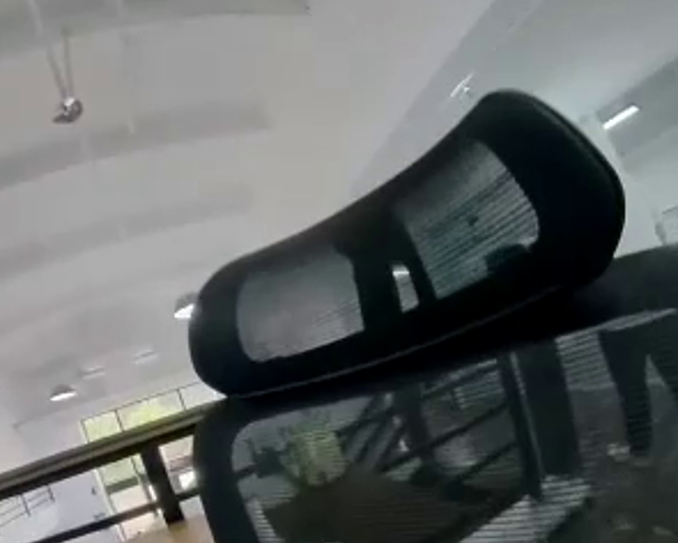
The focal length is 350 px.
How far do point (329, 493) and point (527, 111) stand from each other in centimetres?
31.3

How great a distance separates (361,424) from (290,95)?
3.38 m

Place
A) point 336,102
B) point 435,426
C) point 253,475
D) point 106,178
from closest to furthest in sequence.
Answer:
point 435,426, point 253,475, point 336,102, point 106,178

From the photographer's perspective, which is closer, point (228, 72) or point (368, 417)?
point (368, 417)

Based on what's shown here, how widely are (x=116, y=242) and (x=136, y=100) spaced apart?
2.23m

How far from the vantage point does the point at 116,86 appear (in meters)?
2.58

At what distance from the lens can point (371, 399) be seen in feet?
0.86

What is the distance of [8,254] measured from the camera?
3353 mm

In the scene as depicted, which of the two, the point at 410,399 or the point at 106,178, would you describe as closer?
the point at 410,399

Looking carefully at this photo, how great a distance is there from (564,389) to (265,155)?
13.878 ft

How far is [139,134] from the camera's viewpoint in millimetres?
3138

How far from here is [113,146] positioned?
310.1 centimetres

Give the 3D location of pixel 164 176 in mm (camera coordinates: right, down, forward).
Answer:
(-1913, -1146, 3778)

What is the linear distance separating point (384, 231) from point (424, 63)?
5.976ft

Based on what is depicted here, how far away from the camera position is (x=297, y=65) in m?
2.91

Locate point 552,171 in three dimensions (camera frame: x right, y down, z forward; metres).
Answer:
(0.120, -0.063, 0.190)

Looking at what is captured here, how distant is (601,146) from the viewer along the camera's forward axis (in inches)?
104.46

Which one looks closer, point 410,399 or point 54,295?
point 410,399

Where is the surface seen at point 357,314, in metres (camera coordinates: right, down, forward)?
(0.015, 0.034, 0.283)

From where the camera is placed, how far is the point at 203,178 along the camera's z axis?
4099 millimetres

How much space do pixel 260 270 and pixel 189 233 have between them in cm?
502.2

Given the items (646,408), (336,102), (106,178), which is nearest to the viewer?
(646,408)

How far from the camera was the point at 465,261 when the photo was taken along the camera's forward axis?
0.24m
